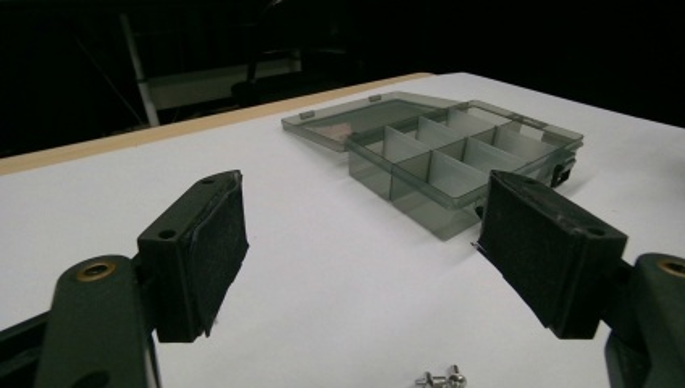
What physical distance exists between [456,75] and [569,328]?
68.3 cm

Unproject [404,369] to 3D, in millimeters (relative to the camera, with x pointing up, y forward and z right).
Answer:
(-93, 186, 33)

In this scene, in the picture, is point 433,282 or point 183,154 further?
point 183,154

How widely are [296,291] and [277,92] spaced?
107.2 cm

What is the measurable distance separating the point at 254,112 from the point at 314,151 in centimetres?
15.4

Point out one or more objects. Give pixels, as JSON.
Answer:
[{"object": "box", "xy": [461, 159]}]

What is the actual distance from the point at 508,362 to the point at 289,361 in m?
0.119

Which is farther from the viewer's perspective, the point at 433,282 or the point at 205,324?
the point at 433,282

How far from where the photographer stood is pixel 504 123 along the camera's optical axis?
36.7cm

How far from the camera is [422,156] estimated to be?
30.8 centimetres

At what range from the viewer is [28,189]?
0.326 metres

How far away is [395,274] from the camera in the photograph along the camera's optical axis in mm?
244

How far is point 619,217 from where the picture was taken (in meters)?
0.301

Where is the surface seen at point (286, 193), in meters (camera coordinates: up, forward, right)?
(0.001, 0.328, -0.052)

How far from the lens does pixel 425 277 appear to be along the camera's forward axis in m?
0.242

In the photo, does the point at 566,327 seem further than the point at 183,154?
No

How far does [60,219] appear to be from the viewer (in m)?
0.290

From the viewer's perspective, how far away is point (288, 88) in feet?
4.087
